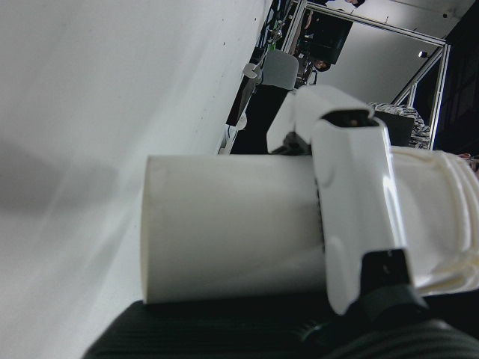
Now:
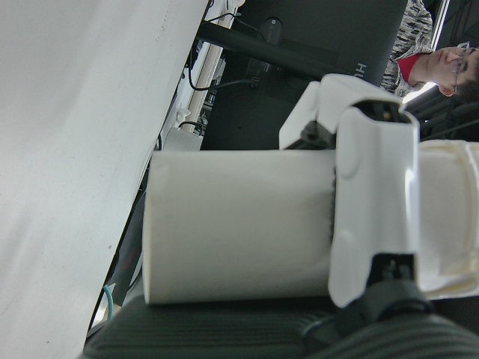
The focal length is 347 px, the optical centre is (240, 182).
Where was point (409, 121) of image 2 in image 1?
on the gripper
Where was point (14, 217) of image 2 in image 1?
out of view
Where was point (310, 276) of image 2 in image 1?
moved
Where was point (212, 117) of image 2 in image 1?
hidden
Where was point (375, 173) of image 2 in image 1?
moved
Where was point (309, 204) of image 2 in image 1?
moved
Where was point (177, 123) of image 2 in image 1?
hidden
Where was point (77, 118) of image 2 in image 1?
out of view
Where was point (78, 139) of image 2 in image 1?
out of view
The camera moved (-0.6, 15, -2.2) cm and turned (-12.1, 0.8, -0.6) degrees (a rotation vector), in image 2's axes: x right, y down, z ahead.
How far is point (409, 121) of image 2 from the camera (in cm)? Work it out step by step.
Same point in image 1: it moves with the camera, so can't triangulate
Estimated depth ≈ 9.7 cm
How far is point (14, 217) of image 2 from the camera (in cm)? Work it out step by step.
Same point in image 1: out of view, so can't triangulate
Estimated depth ≈ 23.9 cm
